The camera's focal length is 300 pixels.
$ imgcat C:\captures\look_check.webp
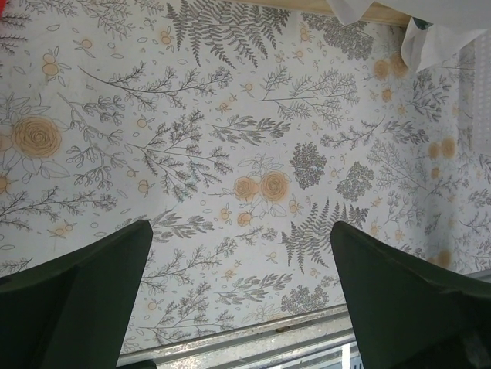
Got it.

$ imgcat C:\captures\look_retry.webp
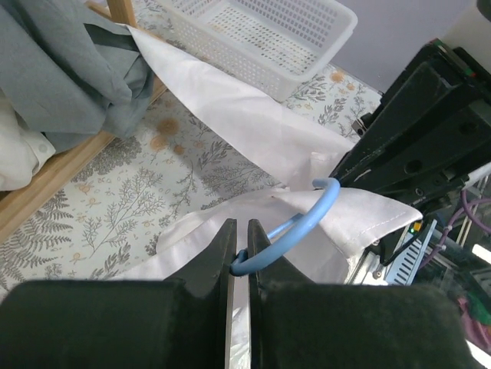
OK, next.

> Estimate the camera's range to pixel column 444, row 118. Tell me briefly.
Estimated at 160 millimetres.
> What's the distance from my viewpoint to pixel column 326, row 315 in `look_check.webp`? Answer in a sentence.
It's roughly 439 millimetres from the lens.
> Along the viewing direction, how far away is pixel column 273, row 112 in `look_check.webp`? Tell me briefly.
About 383 millimetres from the camera.
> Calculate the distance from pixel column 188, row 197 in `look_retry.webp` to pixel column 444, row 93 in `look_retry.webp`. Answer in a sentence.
That's roughly 403 millimetres.
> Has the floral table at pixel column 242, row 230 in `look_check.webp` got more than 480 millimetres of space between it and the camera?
No.
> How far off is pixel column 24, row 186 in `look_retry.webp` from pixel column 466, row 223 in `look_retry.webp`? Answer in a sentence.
It's about 710 millimetres.
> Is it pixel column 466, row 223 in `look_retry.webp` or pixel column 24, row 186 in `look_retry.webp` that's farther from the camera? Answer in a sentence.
Pixel column 466, row 223 in `look_retry.webp` is deeper.
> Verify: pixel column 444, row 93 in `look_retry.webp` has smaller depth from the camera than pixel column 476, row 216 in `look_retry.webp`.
Yes.
